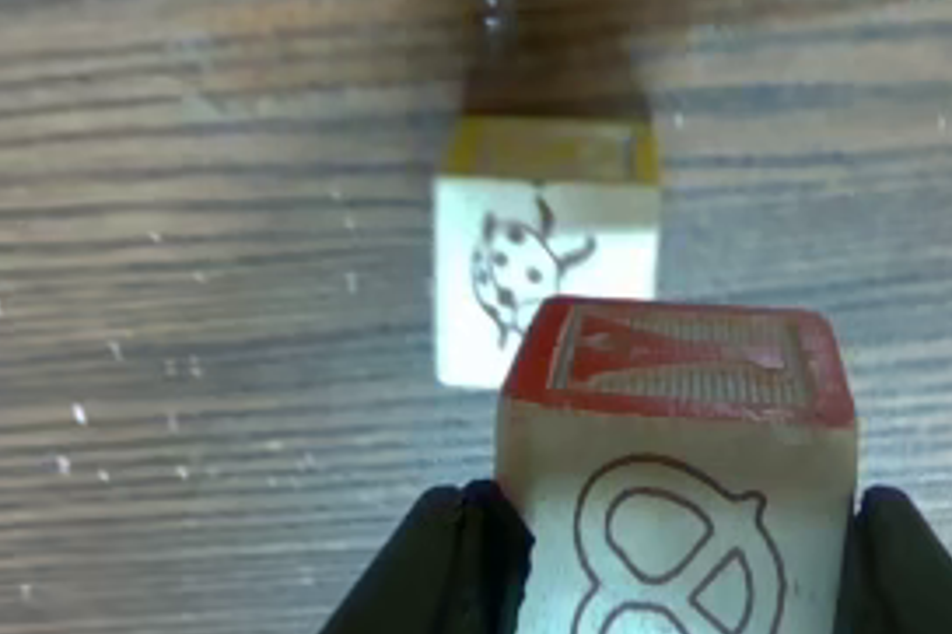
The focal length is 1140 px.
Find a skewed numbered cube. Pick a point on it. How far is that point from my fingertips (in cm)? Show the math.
Where the fingertips would meet: at (622, 556), depth ≈ 9.5 cm
Skewed numbered cube: at (673, 408), depth ≈ 9.3 cm
Ahead = object depth − fingertip depth = 9.3 − 9.5 = -0.2 cm
Right of the fingertips ≈ 0.4 cm
Down from the fingertips ≈ -1.3 cm
Straight-line distance = √(ahead² + right² + down²) = √((-0.2)² + 0.4² + (-1.3)²) = 1.4 cm
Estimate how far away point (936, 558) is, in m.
0.082
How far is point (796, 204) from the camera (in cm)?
18.3
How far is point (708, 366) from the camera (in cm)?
10.1
